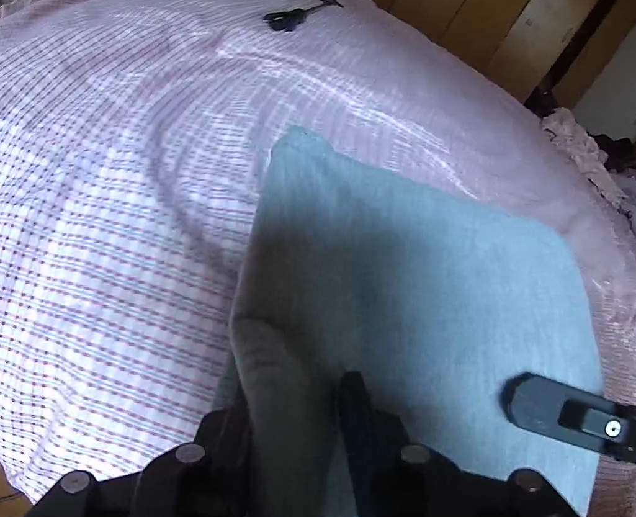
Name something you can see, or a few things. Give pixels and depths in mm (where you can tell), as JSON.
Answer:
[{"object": "bed", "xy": [64, 231], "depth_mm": 171}, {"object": "grey pants", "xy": [412, 293]}]

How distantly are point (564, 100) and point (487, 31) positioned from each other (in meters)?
0.79

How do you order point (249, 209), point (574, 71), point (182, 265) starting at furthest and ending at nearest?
1. point (574, 71)
2. point (249, 209)
3. point (182, 265)

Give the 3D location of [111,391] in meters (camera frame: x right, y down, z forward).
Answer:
(-0.101, 0.065, 0.159)

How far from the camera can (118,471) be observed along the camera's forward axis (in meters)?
0.15

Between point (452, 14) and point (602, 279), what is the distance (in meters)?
2.52

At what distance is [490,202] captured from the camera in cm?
41.6

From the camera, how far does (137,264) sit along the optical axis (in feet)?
0.60

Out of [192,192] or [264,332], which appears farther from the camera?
[192,192]

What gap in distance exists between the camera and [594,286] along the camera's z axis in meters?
0.46

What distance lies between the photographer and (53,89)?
203 millimetres

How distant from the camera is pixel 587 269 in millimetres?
477

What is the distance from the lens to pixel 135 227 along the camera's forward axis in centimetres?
18.8

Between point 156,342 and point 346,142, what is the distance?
0.25 meters

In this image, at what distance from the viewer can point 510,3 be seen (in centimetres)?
200.3

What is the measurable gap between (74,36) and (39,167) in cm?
17.2

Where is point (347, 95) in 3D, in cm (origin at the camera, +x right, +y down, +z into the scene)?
(3.5, -18.9, 41.0)

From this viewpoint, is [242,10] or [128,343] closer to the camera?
[128,343]
